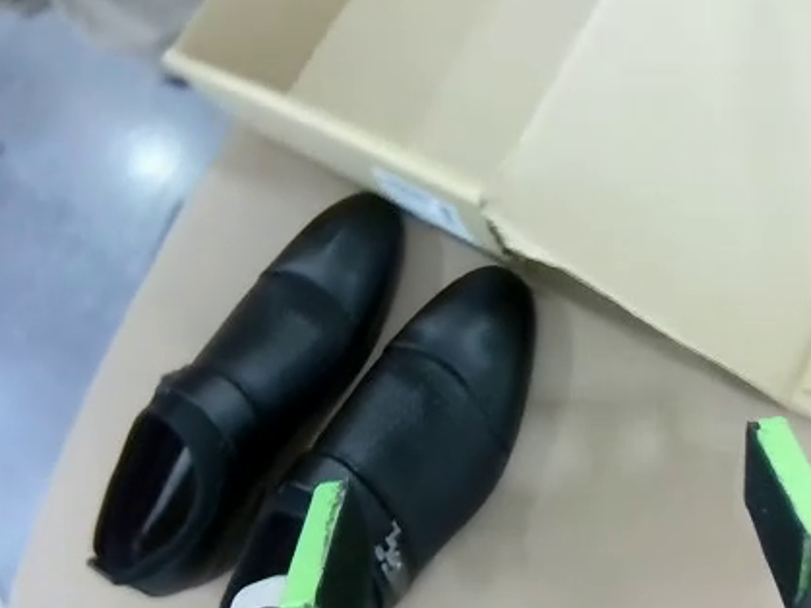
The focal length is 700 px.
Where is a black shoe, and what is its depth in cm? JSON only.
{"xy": [227, 417], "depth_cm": 34.4}
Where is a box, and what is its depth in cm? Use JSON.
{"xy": [660, 55], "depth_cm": 31.0}
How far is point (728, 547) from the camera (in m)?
0.35
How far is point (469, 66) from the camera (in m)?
0.44
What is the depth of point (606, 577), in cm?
36.5
